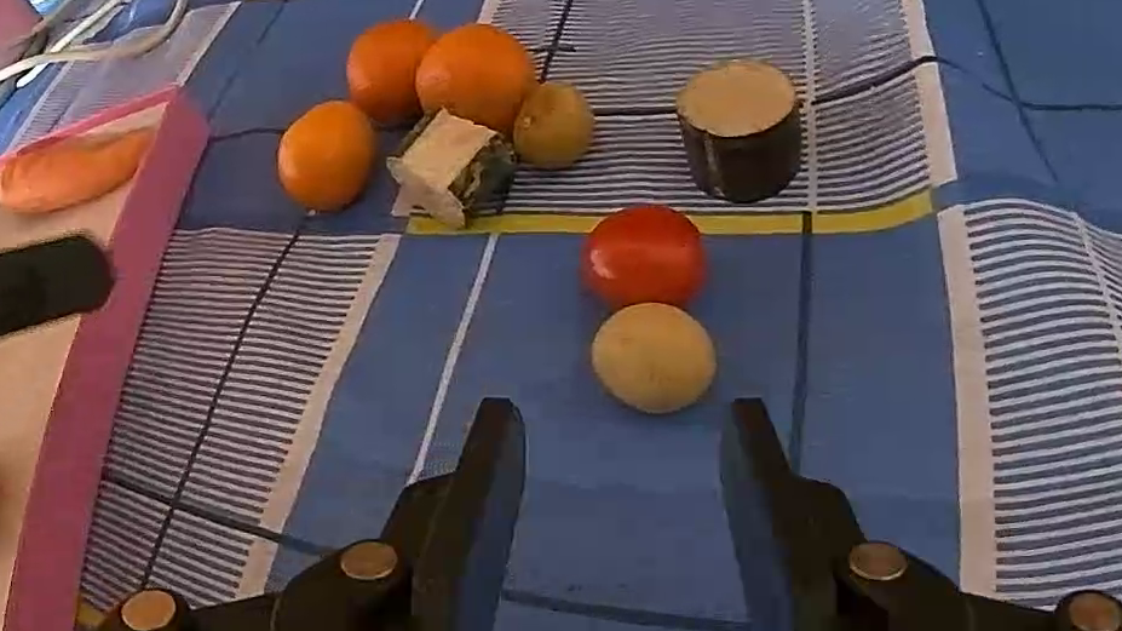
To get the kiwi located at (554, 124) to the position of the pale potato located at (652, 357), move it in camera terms 2.7cm right, 6.0cm down and 5.9cm back.
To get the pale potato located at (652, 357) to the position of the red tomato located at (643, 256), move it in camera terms 0.2cm left, 2.2cm up and 1.6cm forward.
